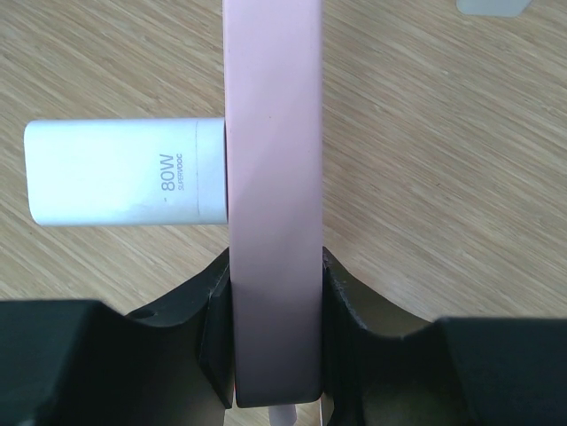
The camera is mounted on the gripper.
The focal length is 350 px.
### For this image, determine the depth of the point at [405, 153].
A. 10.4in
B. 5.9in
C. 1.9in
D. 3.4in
A. 10.4in

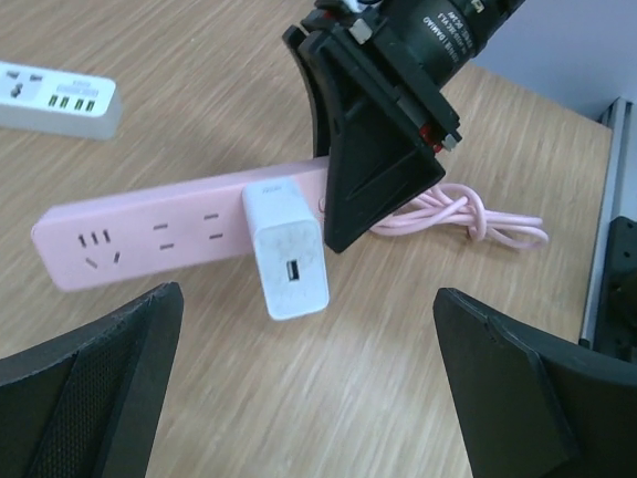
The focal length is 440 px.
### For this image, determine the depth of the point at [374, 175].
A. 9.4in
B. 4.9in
A. 9.4in

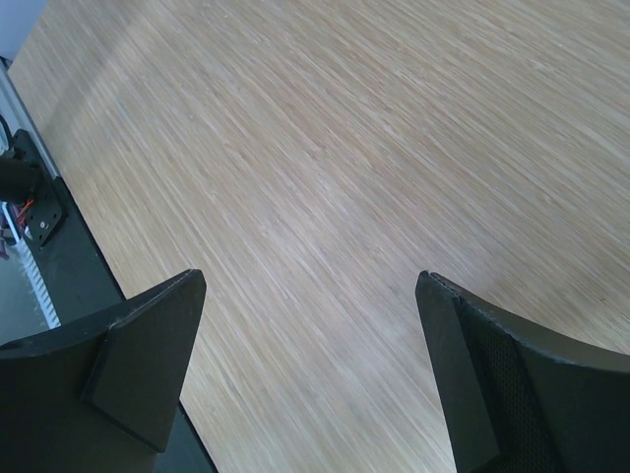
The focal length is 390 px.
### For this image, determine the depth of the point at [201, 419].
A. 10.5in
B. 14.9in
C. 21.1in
B. 14.9in

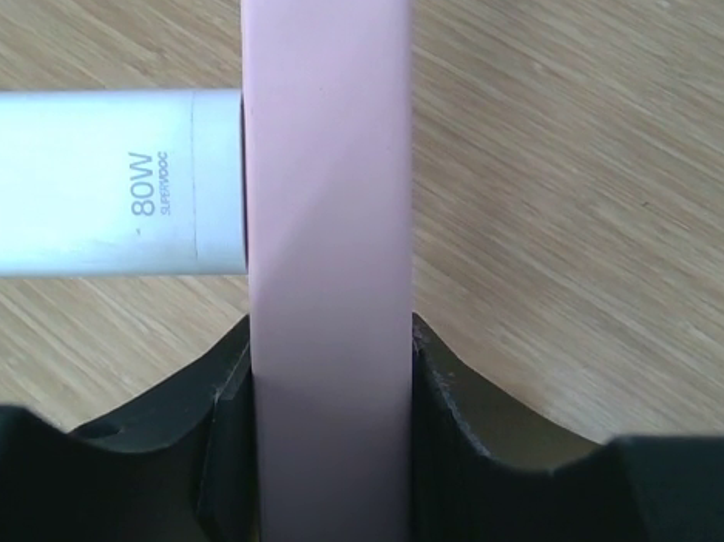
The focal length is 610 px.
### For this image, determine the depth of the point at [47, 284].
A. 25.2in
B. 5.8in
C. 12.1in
C. 12.1in

